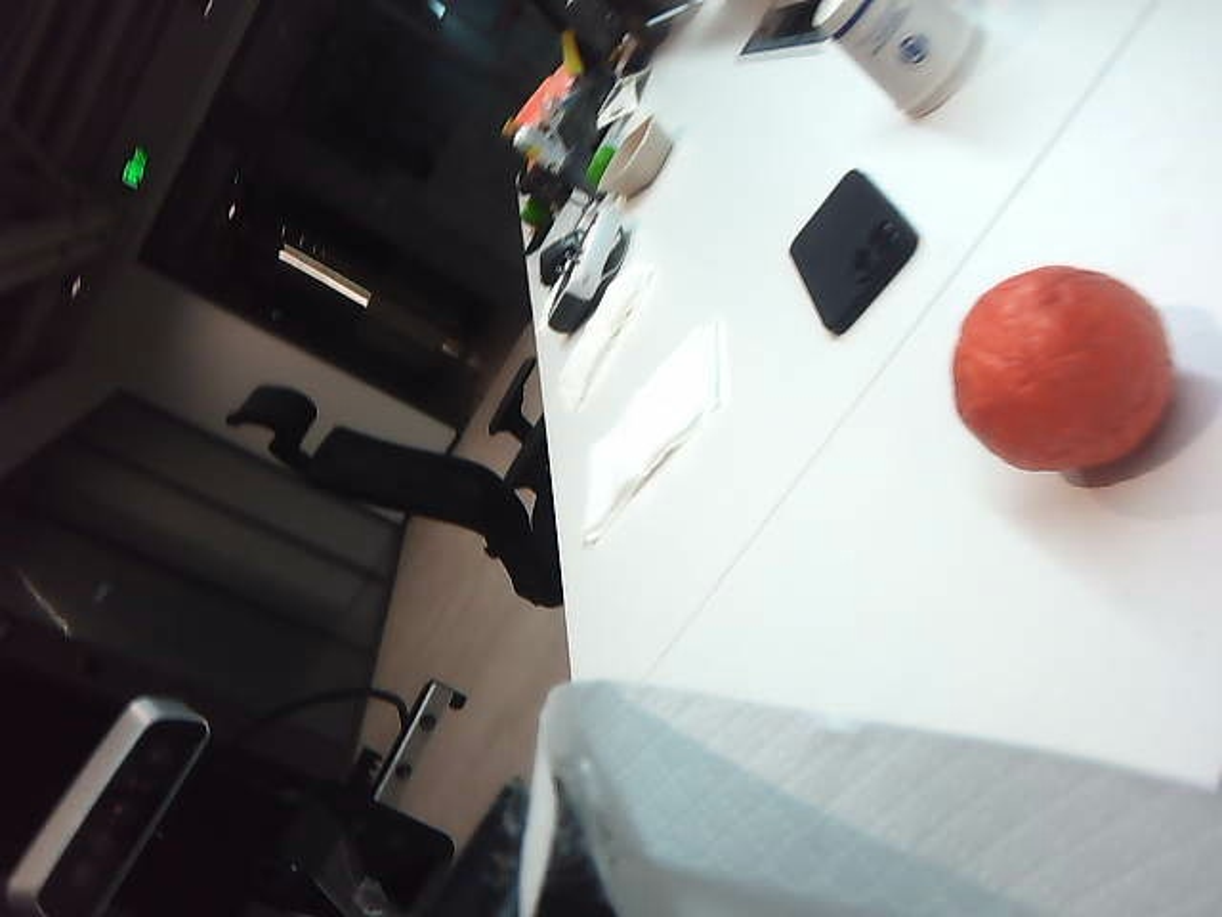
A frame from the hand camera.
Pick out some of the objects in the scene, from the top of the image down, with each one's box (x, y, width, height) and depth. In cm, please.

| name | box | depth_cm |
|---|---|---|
| white paper cup | [811, 0, 170, 117] | 58.7 |
| beige bowl | [598, 117, 74, 80] | 132.3 |
| black smartphone | [790, 170, 128, 164] | 59.1 |
| white napkin | [559, 264, 96, 147] | 109.0 |
| red ball | [953, 266, 219, 204] | 29.6 |
| white napkin | [584, 323, 138, 221] | 74.6 |
| black office chair | [227, 386, 336, 222] | 188.9 |

